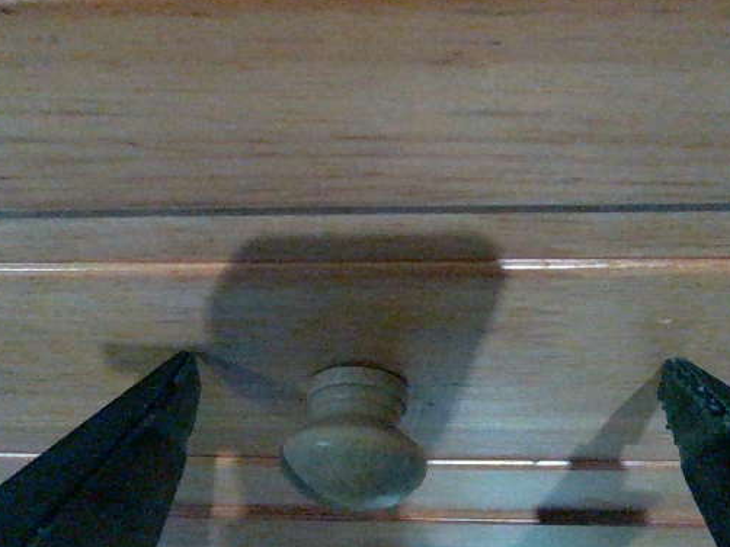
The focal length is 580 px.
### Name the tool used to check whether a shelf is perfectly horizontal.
A spirit level

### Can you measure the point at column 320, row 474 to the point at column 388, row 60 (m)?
0.063

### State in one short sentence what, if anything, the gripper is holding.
The gripper isn't holding anything.

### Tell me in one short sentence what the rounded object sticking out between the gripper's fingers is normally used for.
It is a knob for pulling open a drawer or door.

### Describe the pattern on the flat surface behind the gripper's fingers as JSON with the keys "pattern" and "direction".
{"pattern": "wood grain", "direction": "horizontal"}

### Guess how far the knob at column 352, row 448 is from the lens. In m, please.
0.089

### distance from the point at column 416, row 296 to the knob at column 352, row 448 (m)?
0.025

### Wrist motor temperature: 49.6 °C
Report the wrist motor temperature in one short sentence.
The wrist motor temperature is 49.6 °C.

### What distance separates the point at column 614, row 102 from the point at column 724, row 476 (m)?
0.060

